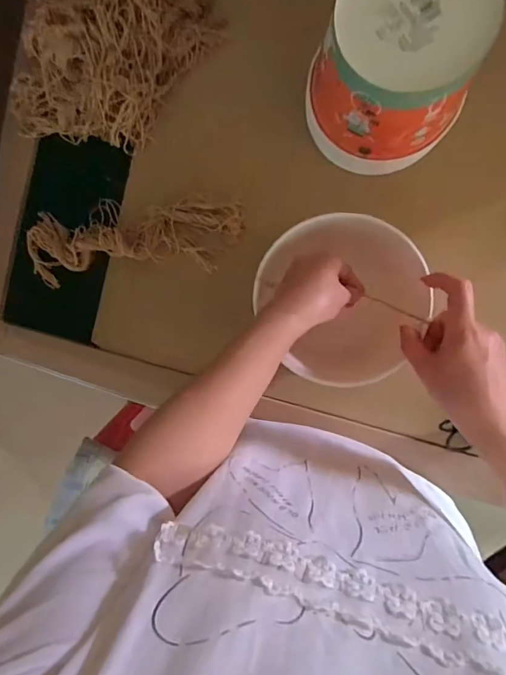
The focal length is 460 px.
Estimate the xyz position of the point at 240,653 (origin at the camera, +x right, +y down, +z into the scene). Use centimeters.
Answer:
(-0.7, 15.1, 22.5)

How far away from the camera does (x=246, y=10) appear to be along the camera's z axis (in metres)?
0.54

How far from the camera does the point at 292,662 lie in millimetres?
229

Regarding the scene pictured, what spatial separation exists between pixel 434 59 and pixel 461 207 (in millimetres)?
231

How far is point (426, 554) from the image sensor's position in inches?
12.50

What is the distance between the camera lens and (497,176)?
555 millimetres

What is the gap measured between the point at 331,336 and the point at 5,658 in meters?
0.39

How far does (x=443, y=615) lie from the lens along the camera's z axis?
0.27 metres

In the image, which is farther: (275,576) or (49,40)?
(49,40)

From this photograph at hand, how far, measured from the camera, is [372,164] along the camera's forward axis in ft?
1.69

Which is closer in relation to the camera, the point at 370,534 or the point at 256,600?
the point at 256,600

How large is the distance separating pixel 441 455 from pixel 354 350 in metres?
0.21

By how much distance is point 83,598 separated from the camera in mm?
250

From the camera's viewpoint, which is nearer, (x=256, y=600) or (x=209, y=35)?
(x=256, y=600)

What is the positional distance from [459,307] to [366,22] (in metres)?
0.25

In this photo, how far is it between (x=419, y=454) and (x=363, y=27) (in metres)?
0.48

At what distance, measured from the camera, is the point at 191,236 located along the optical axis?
568 millimetres

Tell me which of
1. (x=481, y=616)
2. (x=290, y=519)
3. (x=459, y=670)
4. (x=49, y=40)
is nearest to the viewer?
(x=459, y=670)

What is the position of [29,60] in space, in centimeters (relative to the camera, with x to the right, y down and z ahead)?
(-27.9, -34.6, 53.8)

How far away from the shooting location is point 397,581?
0.943ft

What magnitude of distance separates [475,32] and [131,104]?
1.145 ft

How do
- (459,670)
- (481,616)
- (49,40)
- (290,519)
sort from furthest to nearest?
(49,40), (290,519), (481,616), (459,670)

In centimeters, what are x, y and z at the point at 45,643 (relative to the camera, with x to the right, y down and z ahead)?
(-10.1, 14.7, 22.0)
